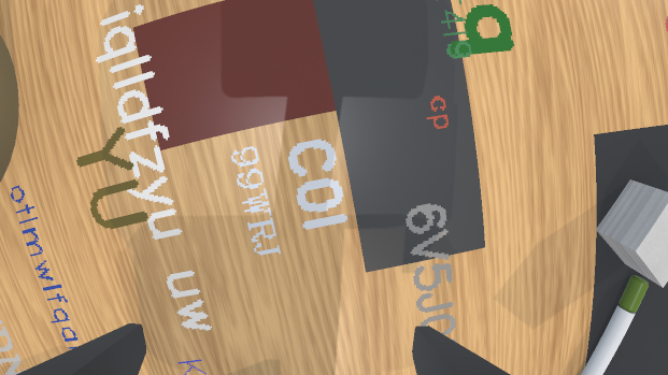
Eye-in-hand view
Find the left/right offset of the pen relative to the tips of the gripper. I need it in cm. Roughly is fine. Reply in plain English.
Taken left-right from the claw, the pen is located 13cm right.
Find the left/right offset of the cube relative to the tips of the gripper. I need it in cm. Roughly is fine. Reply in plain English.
Taken left-right from the claw, the cube is located 12cm right.
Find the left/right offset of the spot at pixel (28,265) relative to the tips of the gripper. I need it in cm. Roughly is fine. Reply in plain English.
Taken left-right from the claw, the spot at pixel (28,265) is located 10cm left.
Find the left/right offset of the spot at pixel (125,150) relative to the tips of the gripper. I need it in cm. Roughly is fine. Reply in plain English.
Taken left-right from the claw, the spot at pixel (125,150) is located 5cm left.
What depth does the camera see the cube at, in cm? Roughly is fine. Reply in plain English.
Measured from the camera, the cube is 11cm away.
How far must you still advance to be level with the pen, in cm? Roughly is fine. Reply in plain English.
The forward distance from the fingertips along the gripper's axis to the pen is 2cm.
